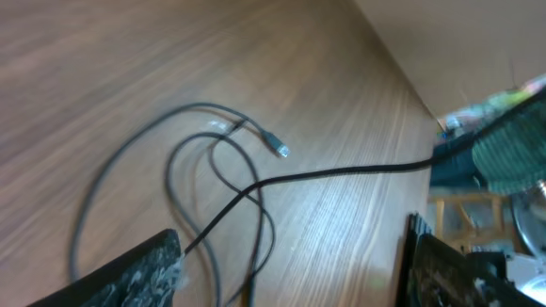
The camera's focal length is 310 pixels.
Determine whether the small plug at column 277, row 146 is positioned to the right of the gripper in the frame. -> nope
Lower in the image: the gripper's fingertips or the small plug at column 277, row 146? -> The gripper's fingertips.
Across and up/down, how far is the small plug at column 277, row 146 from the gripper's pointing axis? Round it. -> 1 in left, then 5 in down.
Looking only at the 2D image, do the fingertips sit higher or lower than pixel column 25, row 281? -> Higher.
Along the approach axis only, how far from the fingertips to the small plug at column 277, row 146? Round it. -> Approximately 12 in.
